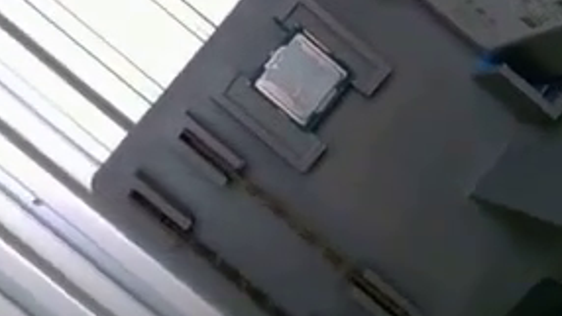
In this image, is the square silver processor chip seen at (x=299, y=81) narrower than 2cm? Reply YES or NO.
NO

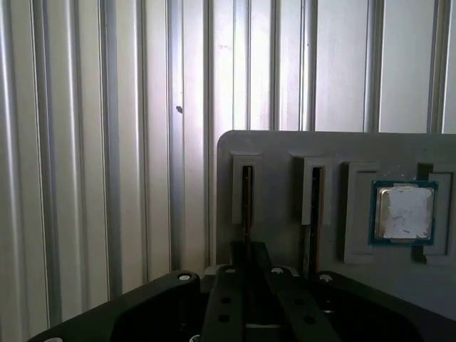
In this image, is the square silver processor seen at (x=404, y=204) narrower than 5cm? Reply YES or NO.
YES

